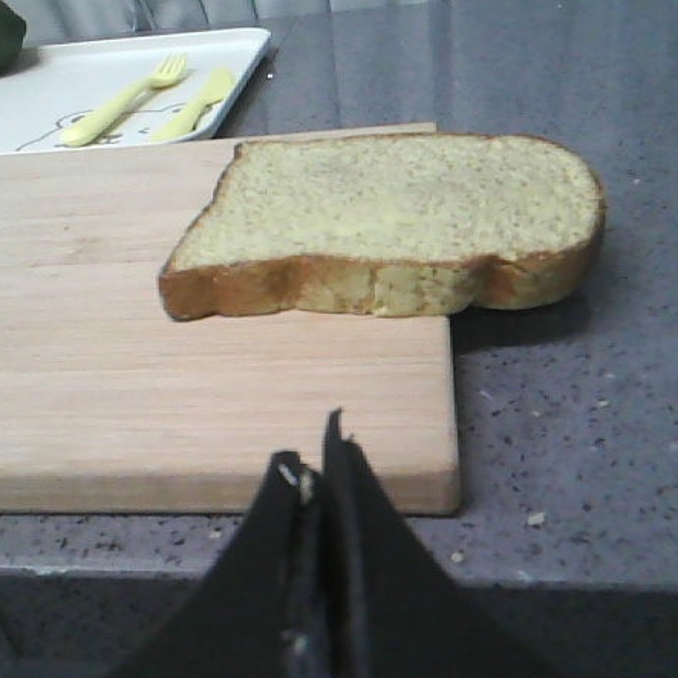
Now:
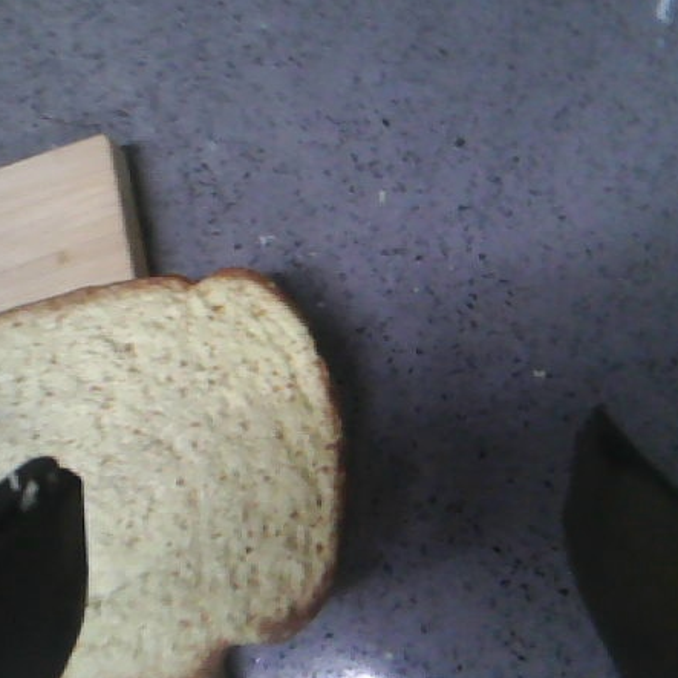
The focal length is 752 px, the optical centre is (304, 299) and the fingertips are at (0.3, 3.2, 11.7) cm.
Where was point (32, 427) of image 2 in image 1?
[360, 172]
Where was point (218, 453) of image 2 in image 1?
[500, 191]
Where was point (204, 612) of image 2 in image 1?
[473, 242]
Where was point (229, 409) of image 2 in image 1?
[513, 178]
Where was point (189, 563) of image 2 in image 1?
[466, 223]
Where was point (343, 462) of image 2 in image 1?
[602, 207]
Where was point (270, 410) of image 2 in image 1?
[545, 183]
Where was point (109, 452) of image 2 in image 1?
[415, 182]
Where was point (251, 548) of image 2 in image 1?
[518, 225]
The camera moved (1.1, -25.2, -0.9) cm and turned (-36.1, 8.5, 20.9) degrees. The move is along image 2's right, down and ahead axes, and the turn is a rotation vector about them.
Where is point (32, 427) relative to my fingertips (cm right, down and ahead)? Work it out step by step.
Match in image 1: (360, 172)
Lens distortion: small
With the camera's turn undone = (360, 172) rotated by (36.1, -8.5, -20.9) degrees = (63, -455)
Shift in y = -455 - 427 = -882 px
Pixels from centre = -455 - 299 = -754 px
Depth = (focal length * move down - pixels from centre * move ahead) / shift = (752 * (-25.2) - (-754) * (-0.9)) / (-882) = (-18950.4 - 678.6) / (-882) = -19629 / (-882) = 22.3 cm
Right of the camera = (x - centre x) * depth / focal length = (32 - 304) * 22.3 / 752 = -8.1 cm
Down from the camera = (y - centre y) * depth / focal length = (427 - 299) * 22.3 / 752 = 3.8 cm
From the fingertips = (right, down, depth) - fingertips = (-8.1, 3.8, 22.3) - (0.3, 3.2, 11.7) = (-8.4, 0.6, 10.6) cm
Would closing now pinch that exact spot? no
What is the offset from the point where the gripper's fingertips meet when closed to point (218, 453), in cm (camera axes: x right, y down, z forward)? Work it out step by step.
Match in image 1: (500, 191)
Lens distortion: small
With the camera's turn undone = (500, 191) rotated by (36.1, -8.5, -20.9) degrees = (257, -487)
Shift in y = -487 - 453 = -940 px
Pixels from centre = -487 - 299 = -786 px
Depth = (focal length * move down - pixels from centre * move ahead) / shift = (752 * (-25.2) - (-786) * (-0.9)) / (-940) = (-18950.4 - 707.4) / (-940) = -19657.8 / (-940) = 20.9 cm
Right of the camera = (x - centre x) * depth / focal length = (218 - 304) * 20.9 / 752 = -2.4 cm
Down from the camera = (y - centre y) * depth / focal length = (453 - 299) * 20.9 / 752 = 4.3 cm
From the fingertips = (right, down, depth) - fingertips = (-2.4, 4.3, 20.9) - (0.3, 3.2, 11.7) = (-2.7, 1.1, 9.2) cm
Would closing now pinch that exact spot? no
